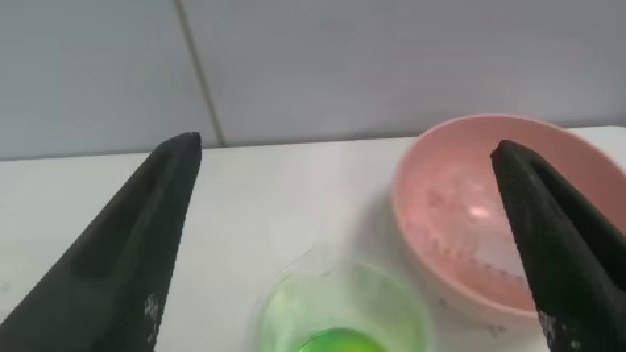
distance from the surface at (349, 100) to the surface at (352, 111) is roughly 0.013m
The range from the camera to the surface at (67, 228) is 0.355m.
The estimated depth of the surface at (197, 5) from the camera is 0.295m.
